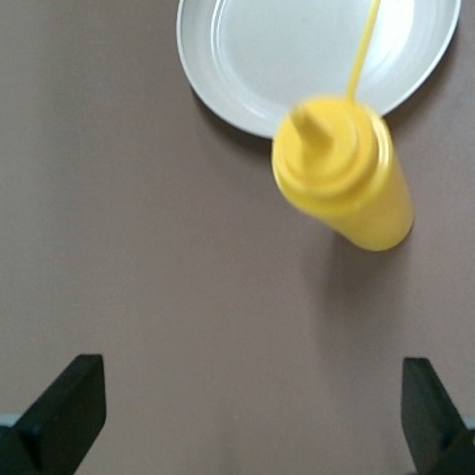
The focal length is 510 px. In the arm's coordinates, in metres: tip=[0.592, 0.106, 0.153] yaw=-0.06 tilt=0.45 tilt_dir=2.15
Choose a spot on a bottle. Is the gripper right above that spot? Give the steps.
Bottle: pixel (343, 173)
Where the gripper would land: (344, 339)
Offset right in the picture ≈ 0.028 m
Offset up in the picture ≈ 0.067 m
Picture right, in the arm's axes = (cos(yaw), sin(yaw)) = (cos(-0.06), sin(-0.06)) = (0.998, -0.060)
Picture up, in the arm's axes = (-sin(yaw), cos(yaw)) = (0.060, 0.998)
Move = offset right · picture right + offset up · picture up = 0.028 · (0.998, -0.060) + 0.067 · (0.060, 0.998) = (0.032, 0.065) m
Goal = tip + move = (0.592, 0.106) + (0.032, 0.065) = (0.624, 0.171) m
Length of the move = √(0.032² + 0.065²) = 0.072 m
Lined up (within 0.02 m)? 0.072 ≥ 0.02, so no
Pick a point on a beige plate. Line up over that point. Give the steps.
Beige plate: pixel (263, 0)
Where the gripper would land: (344, 339)
Offset right in the picture ≈ -0.051 m
Offset up in the picture ≈ 0.242 m
Picture right, in the arm's axes = (cos(yaw), sin(yaw)) = (cos(-0.06), sin(-0.06)) = (0.998, -0.060)
Picture up, in the arm's axes = (-sin(yaw), cos(yaw)) = (0.060, 0.998)
Move = offset right · picture right + offset up · picture up = -0.051 · (0.998, -0.060) + 0.242 · (0.060, 0.998) = (-0.036, 0.245) m
Goal = tip + move = (0.592, 0.106) + (-0.036, 0.245) = (0.556, 0.351) m
Length of the move = √((-0.036)² + 0.245²) = 0.248 m
Lined up to begin with (within 0.02 m)? 0.248 ≥ 0.02, so no
